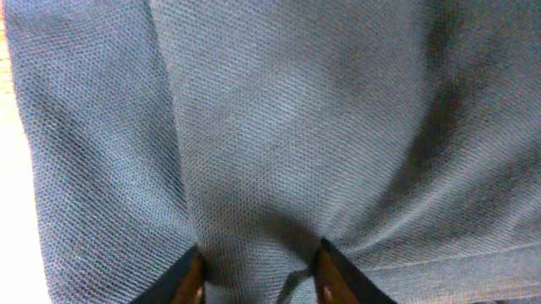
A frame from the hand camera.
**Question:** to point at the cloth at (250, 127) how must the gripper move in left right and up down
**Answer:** Slide 0.005 m to the left and 0.044 m up.

